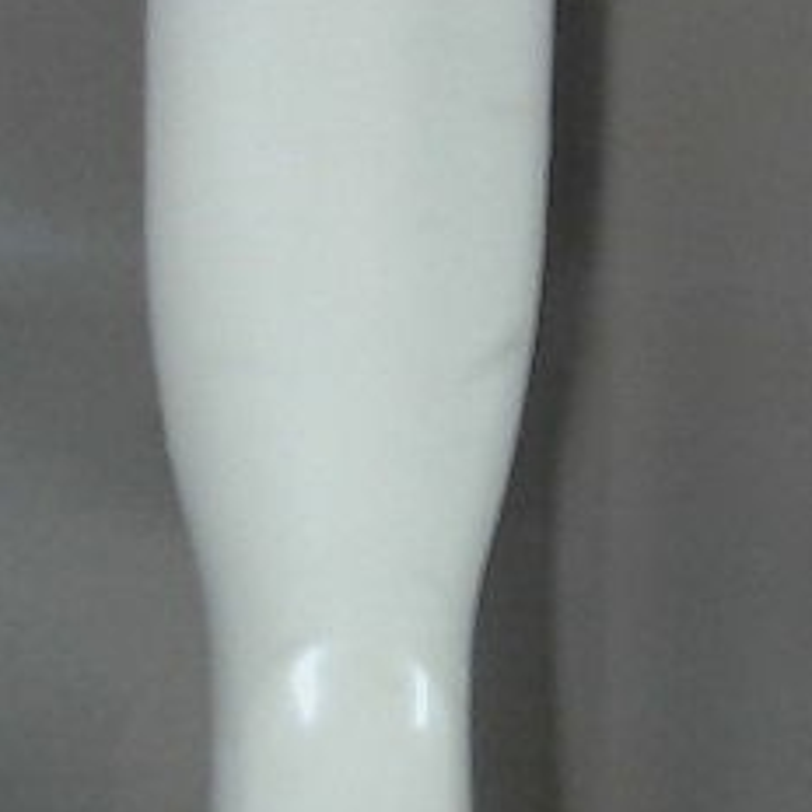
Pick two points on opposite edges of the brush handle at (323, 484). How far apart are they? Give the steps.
True span ≈ 3.0 cm
Endpoints: (179, 482), (501, 488)
Span in the image = sqrt((501 - 179)^2 + (488 - 482)^2) = 322 px
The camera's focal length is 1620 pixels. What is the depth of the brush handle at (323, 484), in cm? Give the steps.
Distance from the camera = focal length * true span / span in the image = 1620 * 3.0 / 322 = 15.1 cm
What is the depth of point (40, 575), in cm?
19.9
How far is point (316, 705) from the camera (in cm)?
14.1
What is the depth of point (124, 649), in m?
0.200
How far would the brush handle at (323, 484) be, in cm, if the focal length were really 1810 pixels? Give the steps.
Distance from the camera = focal length * true span / span in the image = 1810 * 3.0 / 322 = 16.9 cm
